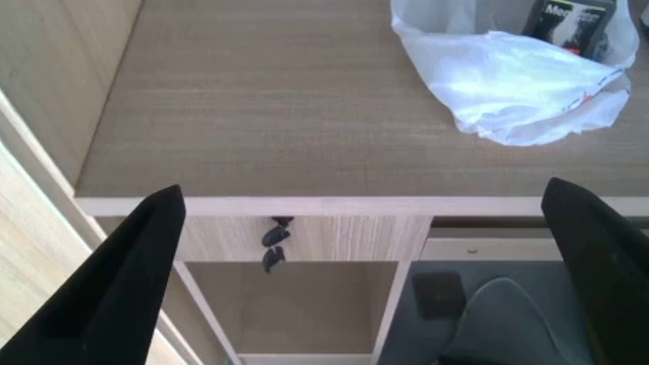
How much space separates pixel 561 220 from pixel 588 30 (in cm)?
38.8

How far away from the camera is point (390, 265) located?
2.120 feet

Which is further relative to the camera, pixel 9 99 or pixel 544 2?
pixel 544 2

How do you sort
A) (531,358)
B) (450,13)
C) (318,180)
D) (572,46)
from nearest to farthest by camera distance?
(318,180) → (572,46) → (450,13) → (531,358)

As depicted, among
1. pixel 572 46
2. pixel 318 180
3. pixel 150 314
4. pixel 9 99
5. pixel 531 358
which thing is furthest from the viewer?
pixel 531 358

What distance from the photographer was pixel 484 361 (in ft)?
3.295

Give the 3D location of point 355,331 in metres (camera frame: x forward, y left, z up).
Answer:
(0.952, -0.066, -0.308)

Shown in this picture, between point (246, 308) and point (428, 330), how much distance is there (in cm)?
41.4

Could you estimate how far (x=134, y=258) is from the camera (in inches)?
3.80

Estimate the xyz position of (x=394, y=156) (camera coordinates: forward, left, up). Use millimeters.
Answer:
(432, -64, 22)

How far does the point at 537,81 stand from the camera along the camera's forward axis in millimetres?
400

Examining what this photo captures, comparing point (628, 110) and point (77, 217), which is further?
point (628, 110)

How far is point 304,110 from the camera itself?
46.6 centimetres

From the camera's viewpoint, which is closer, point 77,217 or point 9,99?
point 9,99

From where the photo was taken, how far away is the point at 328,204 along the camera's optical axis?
40.7 cm

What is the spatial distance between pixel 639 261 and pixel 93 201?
406mm

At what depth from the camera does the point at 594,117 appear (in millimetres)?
439

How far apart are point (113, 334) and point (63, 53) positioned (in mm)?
384

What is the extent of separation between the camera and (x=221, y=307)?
2.529ft

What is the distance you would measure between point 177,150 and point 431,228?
10.30 inches

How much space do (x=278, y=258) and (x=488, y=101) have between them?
24.1cm

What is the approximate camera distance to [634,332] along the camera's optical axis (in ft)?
0.294

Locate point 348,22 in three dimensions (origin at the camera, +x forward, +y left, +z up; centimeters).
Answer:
(55.5, -2.9, 18.1)
